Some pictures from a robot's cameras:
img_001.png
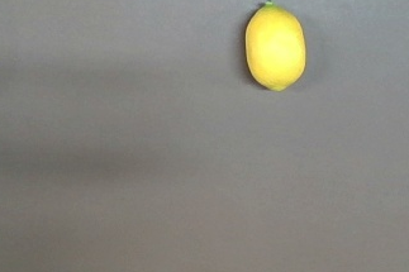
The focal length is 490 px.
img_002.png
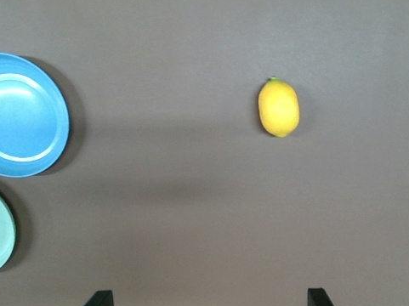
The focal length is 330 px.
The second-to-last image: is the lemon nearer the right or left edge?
right

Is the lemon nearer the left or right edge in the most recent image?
right

